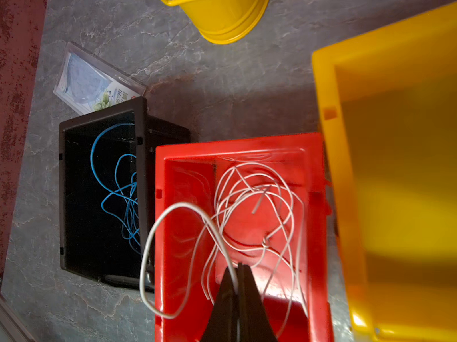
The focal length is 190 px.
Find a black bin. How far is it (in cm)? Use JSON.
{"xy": [99, 255], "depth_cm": 22.1}
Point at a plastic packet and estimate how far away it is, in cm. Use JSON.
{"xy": [93, 87], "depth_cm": 29.5}
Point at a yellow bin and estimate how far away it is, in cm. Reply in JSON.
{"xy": [415, 83], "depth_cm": 14.6}
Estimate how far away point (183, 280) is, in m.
0.162
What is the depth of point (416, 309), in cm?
12.5
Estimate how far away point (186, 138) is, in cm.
22.2
